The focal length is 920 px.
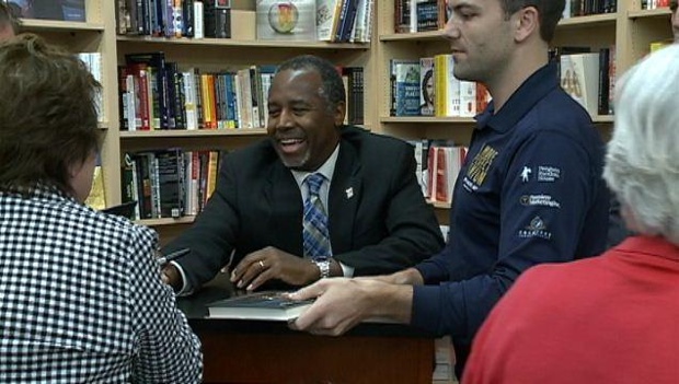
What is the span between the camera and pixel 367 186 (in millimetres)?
2537

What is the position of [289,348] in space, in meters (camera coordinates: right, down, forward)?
(-0.10, 0.31, 1.82)

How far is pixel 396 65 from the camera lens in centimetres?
444

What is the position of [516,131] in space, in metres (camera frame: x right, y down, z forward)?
(0.33, -0.11, 1.70)

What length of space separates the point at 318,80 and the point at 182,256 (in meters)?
0.67

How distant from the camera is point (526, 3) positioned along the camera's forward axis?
1.81m

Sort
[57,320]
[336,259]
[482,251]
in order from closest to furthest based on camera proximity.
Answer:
[57,320], [482,251], [336,259]

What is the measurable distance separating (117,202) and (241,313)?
2.18 m

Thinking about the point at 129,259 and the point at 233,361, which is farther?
the point at 233,361

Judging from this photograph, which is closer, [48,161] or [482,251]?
[48,161]

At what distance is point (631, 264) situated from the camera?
1007mm

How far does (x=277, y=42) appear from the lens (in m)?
4.19

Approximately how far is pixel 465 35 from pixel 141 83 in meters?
2.25

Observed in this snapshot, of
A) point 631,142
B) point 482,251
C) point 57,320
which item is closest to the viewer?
point 631,142

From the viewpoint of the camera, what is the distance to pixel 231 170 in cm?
255

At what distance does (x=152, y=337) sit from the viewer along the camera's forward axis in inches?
54.7

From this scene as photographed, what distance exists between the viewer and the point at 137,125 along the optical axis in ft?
12.6

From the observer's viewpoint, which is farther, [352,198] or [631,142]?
[352,198]

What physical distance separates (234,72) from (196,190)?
0.58 metres

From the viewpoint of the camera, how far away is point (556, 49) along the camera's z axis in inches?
148

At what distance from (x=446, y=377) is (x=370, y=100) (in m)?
2.64

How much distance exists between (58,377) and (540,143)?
0.89 m

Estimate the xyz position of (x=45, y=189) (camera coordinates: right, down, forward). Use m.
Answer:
(-0.44, 0.00, 1.36)
